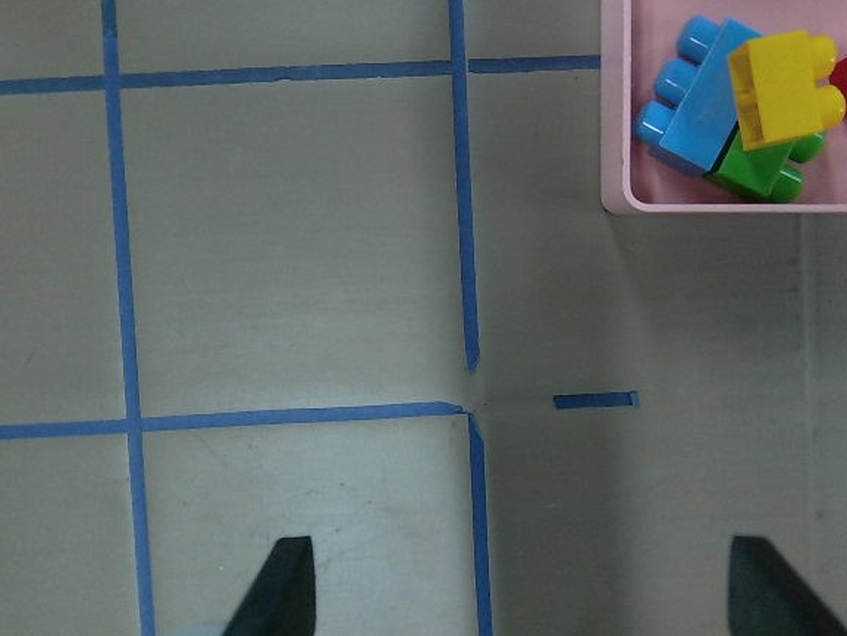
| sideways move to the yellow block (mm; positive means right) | 171 |
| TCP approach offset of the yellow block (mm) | 266 |
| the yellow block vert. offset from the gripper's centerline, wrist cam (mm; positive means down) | -169 |
